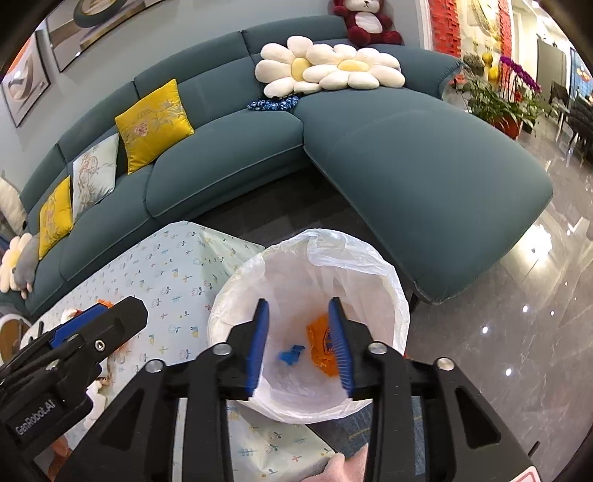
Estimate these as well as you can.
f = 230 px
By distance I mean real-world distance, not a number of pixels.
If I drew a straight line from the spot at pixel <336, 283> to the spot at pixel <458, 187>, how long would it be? approx. 36.9 cm
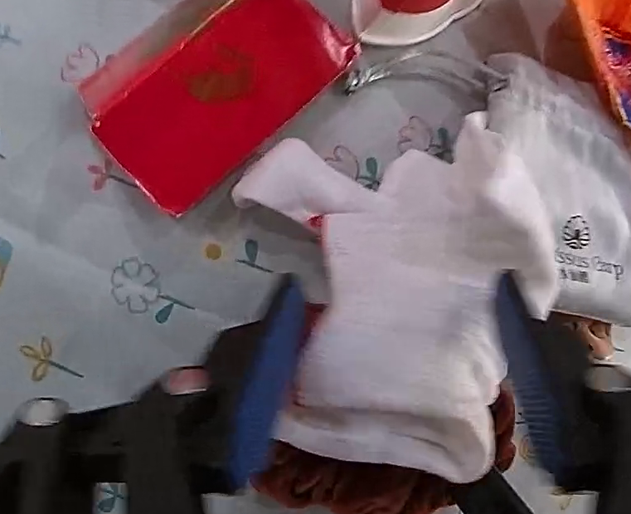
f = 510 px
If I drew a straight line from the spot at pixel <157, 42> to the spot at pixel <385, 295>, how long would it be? approx. 9.1 cm
